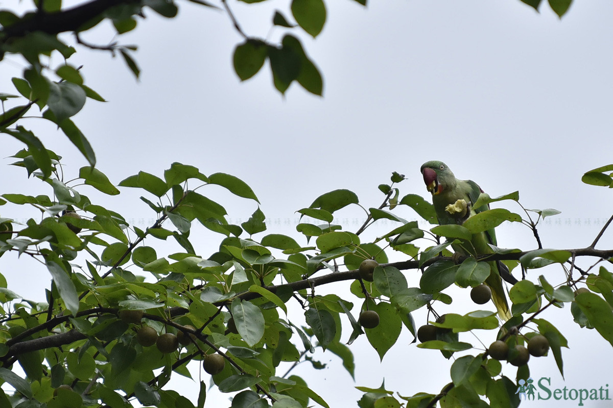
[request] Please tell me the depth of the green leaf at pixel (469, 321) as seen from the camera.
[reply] 220.7 centimeters or so.
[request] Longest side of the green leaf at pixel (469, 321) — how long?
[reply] I'd guess 17.0 centimeters.
